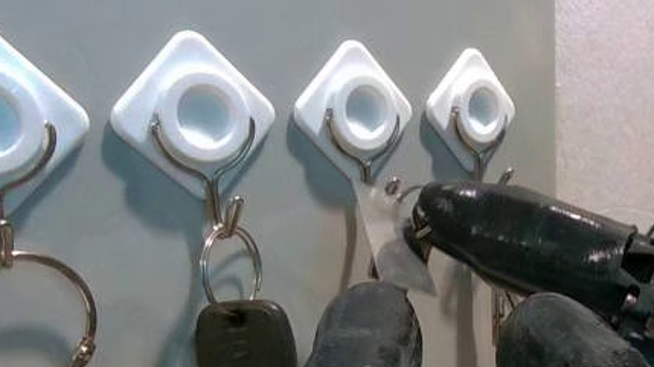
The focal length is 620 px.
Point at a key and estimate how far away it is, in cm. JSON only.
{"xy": [244, 335], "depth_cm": 19.7}
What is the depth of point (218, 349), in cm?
19.7
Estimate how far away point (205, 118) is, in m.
0.190
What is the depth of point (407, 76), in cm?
24.6
